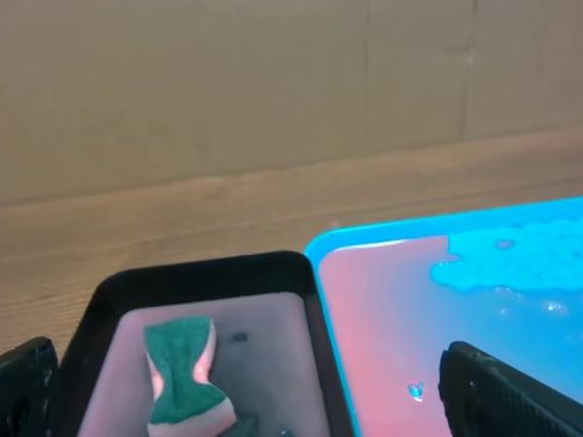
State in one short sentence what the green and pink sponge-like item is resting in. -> The green and pink sponge-like item is in the black-rimmed tray.
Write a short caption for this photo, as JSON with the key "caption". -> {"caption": "A gripper's view of a black-rimmed tray holding a sponge, beside a blue-rimmed tray with a patch of liquid"}
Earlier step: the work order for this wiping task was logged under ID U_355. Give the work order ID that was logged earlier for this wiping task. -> Work order U_355
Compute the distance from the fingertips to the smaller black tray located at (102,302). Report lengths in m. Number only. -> 0.283
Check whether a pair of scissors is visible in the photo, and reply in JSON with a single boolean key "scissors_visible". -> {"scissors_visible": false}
